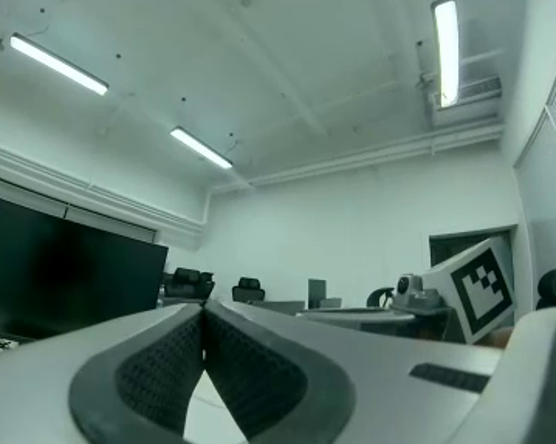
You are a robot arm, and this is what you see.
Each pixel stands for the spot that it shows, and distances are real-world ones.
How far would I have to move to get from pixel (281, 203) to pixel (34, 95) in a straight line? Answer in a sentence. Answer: From pixel (281, 203) to pixel (34, 95) it is 15.3 ft.
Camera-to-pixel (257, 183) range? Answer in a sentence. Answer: By my estimate, pixel (257, 183) is 15.6 ft from the camera.
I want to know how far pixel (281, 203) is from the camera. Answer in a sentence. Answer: The camera is separated from pixel (281, 203) by 14.9 ft.
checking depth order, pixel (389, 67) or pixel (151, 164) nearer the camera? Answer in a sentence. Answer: Looking at pixel (389, 67) and pixel (151, 164), what sits nearer the lens is pixel (389, 67).
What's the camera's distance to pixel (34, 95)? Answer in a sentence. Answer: Pixel (34, 95) is at a depth of 6.2 ft.
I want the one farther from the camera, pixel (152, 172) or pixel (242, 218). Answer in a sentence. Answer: As for pixel (152, 172) and pixel (242, 218), the farther away is pixel (242, 218).
